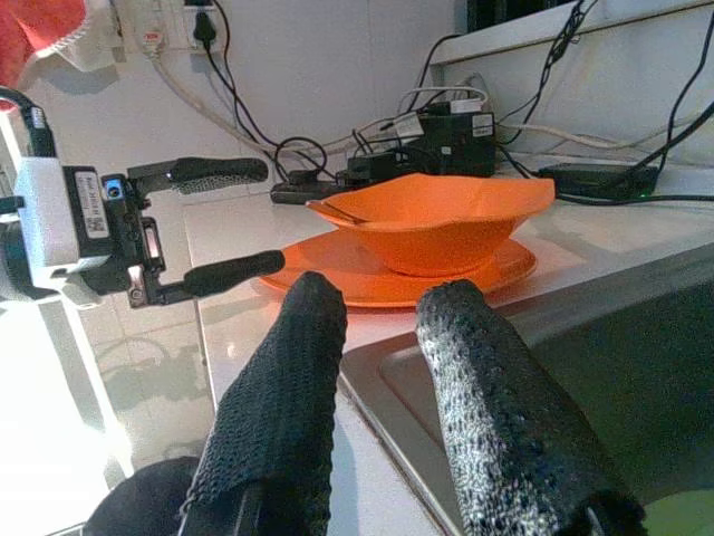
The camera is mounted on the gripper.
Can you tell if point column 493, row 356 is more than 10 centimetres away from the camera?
No
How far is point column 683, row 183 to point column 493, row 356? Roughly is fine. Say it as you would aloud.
Fifty-six centimetres
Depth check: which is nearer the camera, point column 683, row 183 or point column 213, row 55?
Point column 683, row 183
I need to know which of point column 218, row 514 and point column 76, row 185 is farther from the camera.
Point column 76, row 185
